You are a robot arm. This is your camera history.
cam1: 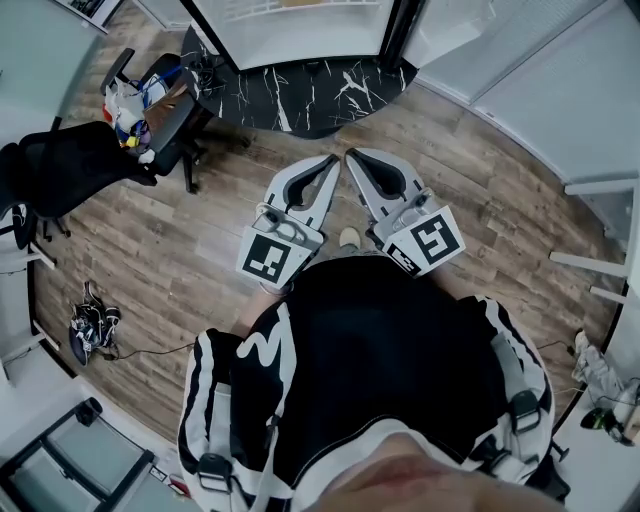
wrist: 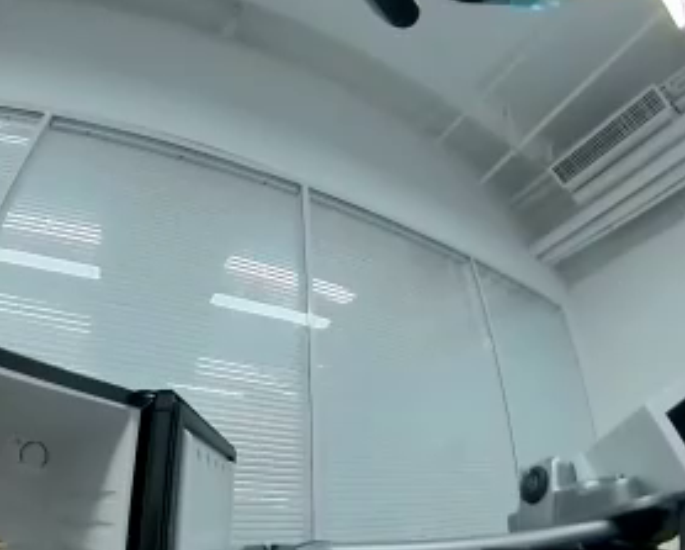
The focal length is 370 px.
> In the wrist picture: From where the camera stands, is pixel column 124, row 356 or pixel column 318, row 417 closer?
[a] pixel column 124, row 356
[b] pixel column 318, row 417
[a]
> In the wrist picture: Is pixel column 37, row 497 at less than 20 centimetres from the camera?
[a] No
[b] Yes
[a]
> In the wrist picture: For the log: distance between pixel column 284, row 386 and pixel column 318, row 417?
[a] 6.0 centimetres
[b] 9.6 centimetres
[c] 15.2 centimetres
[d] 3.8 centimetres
[c]
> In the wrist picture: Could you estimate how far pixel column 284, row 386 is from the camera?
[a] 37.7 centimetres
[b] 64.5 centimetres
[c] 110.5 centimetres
[c]
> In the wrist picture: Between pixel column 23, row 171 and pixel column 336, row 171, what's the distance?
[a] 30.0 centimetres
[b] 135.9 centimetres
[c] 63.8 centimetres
[b]
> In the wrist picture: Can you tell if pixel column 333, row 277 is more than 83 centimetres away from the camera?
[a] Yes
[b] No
[a]
